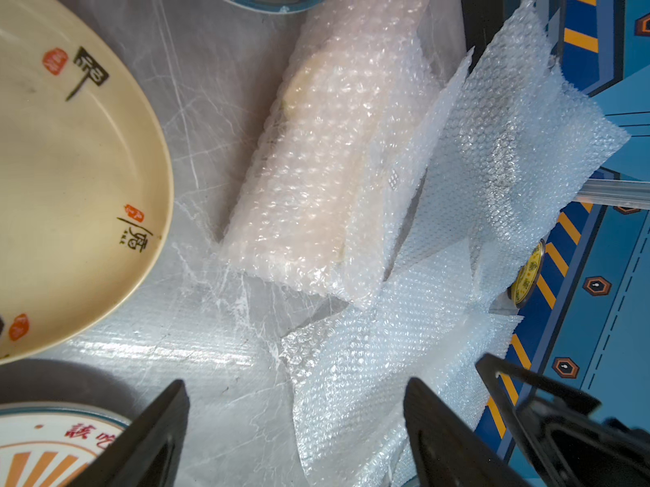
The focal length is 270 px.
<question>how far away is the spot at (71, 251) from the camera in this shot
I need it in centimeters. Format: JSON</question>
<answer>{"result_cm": 12.7}</answer>
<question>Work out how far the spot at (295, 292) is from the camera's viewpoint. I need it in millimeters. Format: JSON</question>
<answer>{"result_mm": 238}</answer>
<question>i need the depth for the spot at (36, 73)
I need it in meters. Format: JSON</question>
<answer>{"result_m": 0.105}</answer>
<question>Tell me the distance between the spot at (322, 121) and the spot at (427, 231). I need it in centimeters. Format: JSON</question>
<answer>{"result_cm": 22.9}</answer>
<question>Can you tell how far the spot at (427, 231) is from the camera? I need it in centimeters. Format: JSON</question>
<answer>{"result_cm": 35.1}</answer>
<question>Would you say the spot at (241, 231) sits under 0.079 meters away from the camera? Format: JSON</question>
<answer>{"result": false}</answer>
